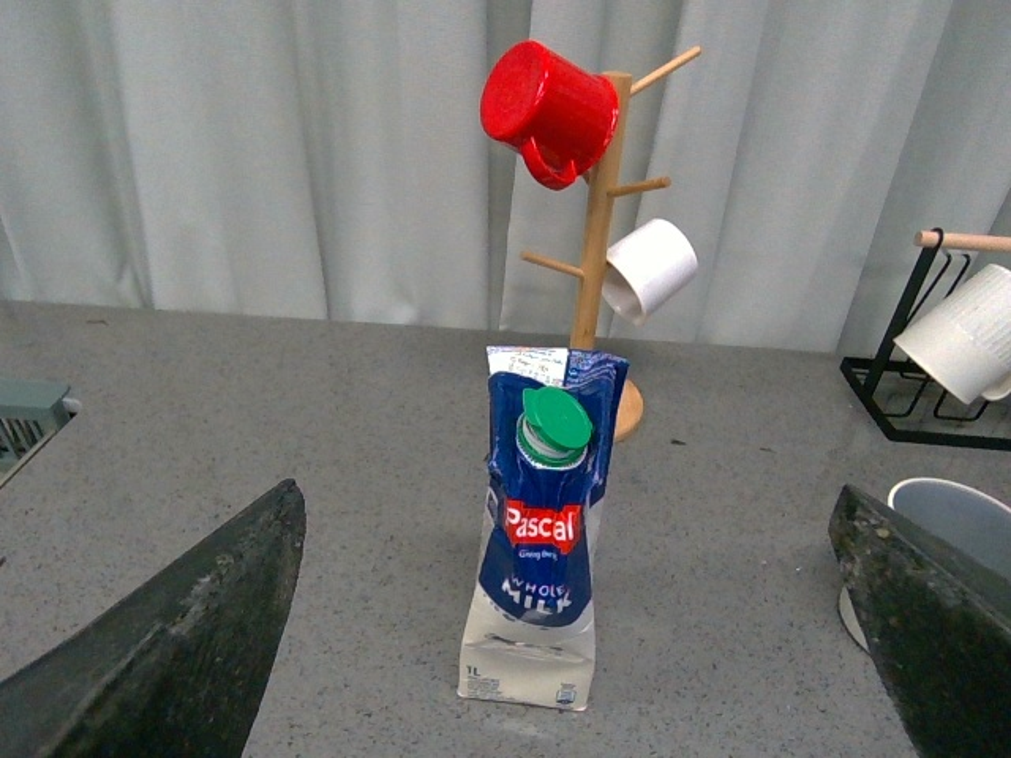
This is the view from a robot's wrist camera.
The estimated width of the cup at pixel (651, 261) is 6.4 centimetres.
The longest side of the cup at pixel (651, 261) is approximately 9.0 centimetres.
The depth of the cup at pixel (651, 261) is 51.8 centimetres.
